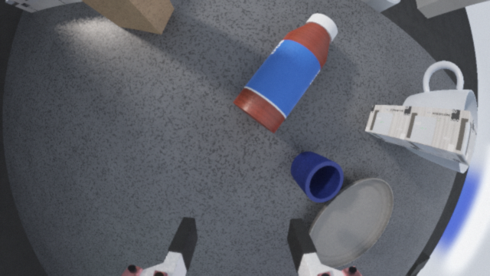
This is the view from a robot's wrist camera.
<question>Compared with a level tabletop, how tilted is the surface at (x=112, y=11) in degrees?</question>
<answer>Approximately 90 deg.</answer>
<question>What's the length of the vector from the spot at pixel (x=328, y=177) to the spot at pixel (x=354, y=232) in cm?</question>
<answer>Approximately 13 centimetres.</answer>
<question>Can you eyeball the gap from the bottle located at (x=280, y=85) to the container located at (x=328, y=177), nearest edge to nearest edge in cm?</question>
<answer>Approximately 4 centimetres.</answer>
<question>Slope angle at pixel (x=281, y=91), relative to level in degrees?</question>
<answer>Approximately 5 deg.</answer>
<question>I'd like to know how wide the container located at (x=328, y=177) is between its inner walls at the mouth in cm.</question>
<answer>Approximately 3 centimetres.</answer>
